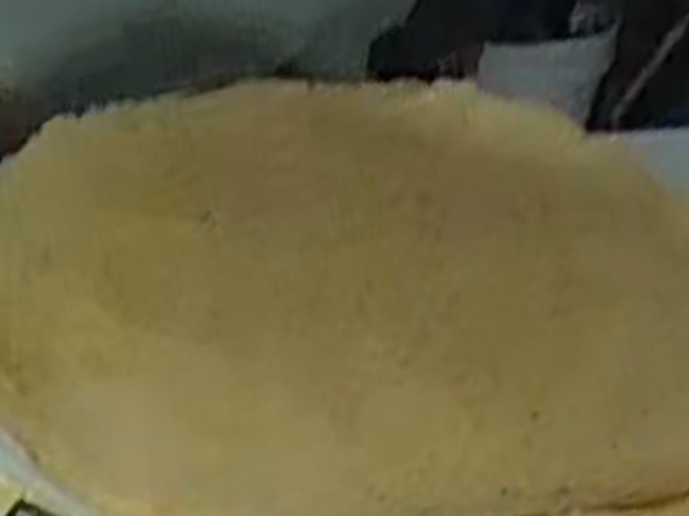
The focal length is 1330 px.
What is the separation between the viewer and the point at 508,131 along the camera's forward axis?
1.277m

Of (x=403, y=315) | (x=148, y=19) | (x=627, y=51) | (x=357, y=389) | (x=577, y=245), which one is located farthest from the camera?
(x=148, y=19)

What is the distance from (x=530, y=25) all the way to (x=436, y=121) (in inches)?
50.09

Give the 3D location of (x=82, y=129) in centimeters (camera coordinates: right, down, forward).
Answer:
(-21.5, -10.6, 108.7)

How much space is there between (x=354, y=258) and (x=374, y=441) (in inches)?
8.98

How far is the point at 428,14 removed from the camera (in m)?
2.766

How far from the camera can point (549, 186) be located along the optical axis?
1.223 m

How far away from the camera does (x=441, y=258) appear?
110.9 cm

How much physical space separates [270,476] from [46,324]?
0.272 metres

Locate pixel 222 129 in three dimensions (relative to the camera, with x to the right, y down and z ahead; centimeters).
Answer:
(-10.7, -11.2, 116.6)

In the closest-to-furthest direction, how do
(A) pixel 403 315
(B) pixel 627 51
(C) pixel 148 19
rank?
(A) pixel 403 315 → (B) pixel 627 51 → (C) pixel 148 19

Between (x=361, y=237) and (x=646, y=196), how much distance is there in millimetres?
315

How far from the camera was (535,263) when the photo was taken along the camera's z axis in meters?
1.080

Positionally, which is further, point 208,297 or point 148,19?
point 148,19

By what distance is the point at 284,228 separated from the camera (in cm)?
107.5

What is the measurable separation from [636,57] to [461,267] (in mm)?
1330

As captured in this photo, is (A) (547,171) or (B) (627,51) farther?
(B) (627,51)

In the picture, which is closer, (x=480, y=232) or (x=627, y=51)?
(x=480, y=232)

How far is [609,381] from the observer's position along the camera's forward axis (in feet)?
3.136

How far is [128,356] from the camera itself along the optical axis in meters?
0.922

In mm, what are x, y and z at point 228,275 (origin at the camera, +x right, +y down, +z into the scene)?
(-89, 13, 1022)

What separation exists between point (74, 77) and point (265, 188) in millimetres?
1658

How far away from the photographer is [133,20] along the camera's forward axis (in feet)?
8.327
